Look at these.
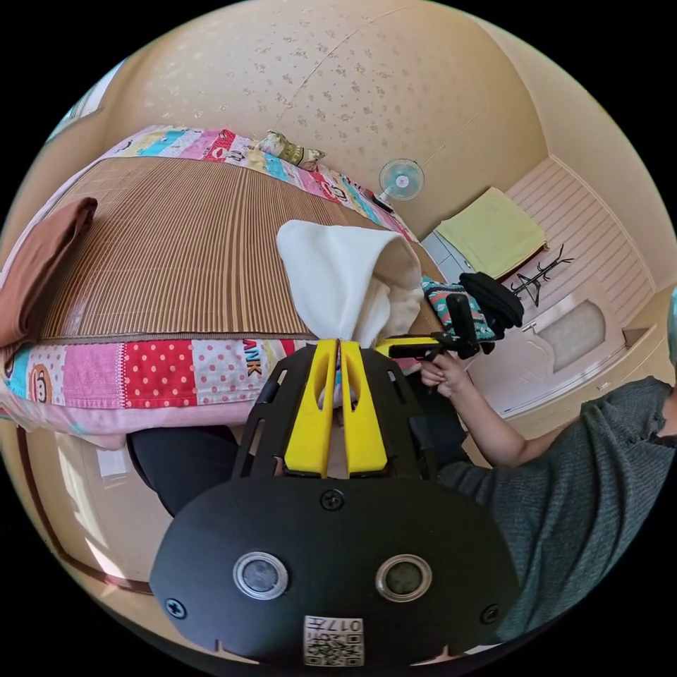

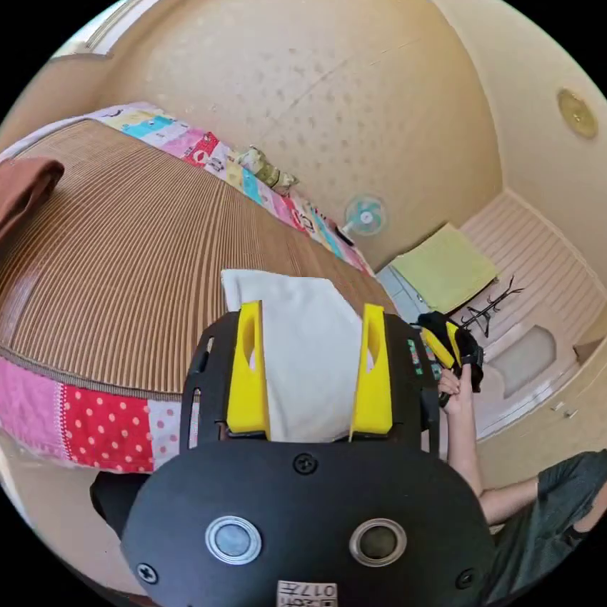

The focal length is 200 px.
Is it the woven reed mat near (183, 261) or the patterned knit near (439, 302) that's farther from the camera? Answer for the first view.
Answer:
I'd go with the patterned knit.
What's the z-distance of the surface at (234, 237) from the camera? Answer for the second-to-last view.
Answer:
Approximately 0.51 m.
